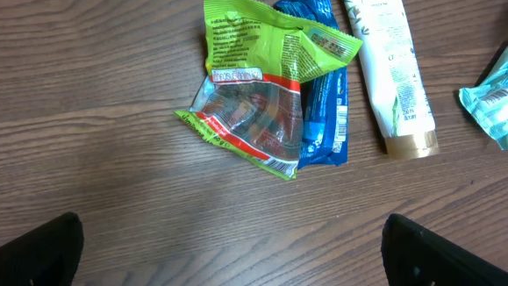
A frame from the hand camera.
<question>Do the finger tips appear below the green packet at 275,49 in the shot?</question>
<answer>Yes.</answer>
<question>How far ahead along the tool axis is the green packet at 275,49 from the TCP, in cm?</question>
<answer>18.1 cm forward.</answer>
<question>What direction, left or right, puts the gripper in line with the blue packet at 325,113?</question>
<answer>right</answer>
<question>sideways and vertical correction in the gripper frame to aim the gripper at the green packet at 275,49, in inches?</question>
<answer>It's 1.6 in right and 1.0 in up.</answer>
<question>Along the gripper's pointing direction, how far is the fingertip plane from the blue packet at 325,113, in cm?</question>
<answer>That'd be 18.7 cm.</answer>
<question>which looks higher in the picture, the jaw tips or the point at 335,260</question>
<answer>In the picture, the jaw tips appear higher than the point at 335,260.</answer>
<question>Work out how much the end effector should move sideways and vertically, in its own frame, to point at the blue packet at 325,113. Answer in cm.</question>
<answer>You'd move 9.6 cm right and 3.7 cm down.</answer>
